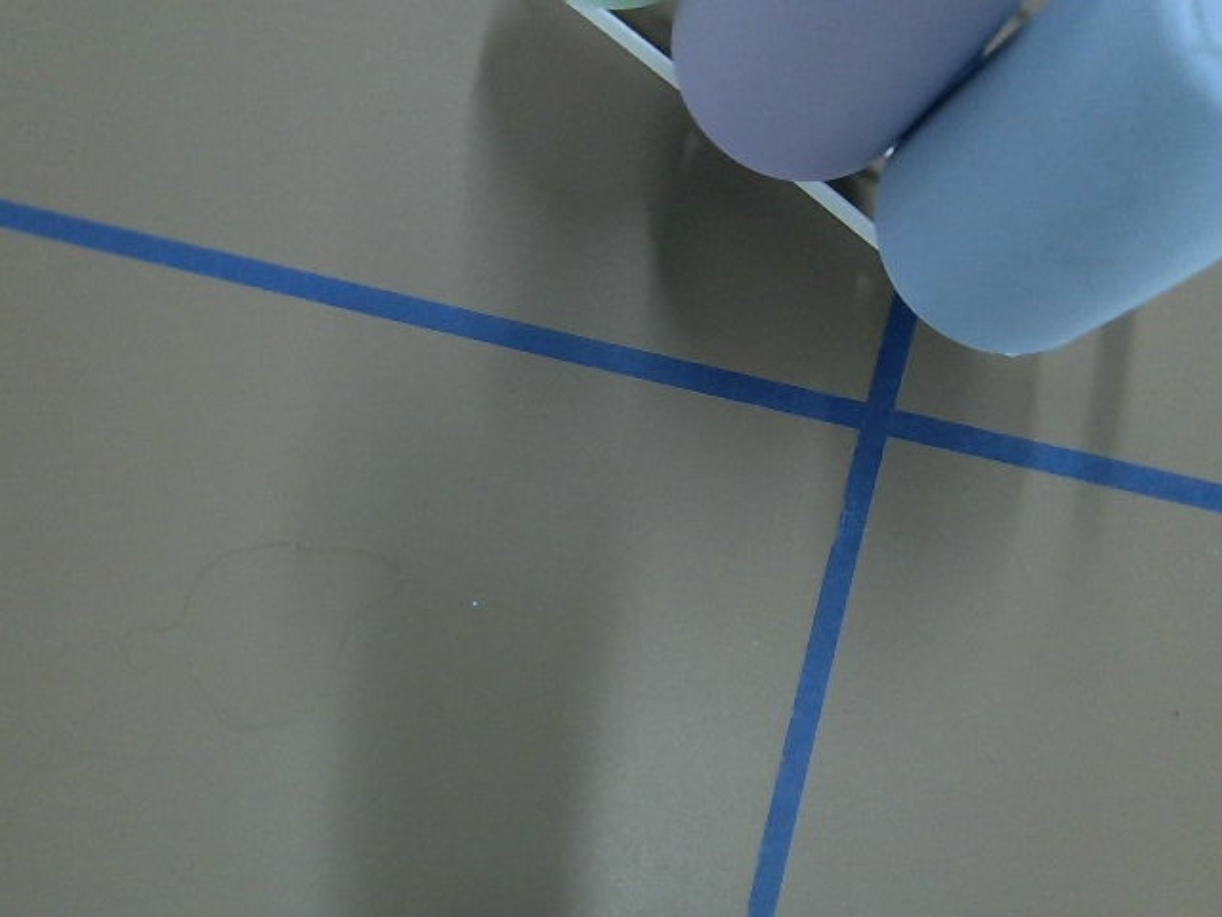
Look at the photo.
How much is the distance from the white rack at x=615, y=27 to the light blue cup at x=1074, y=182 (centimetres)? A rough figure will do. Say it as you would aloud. nineteen centimetres
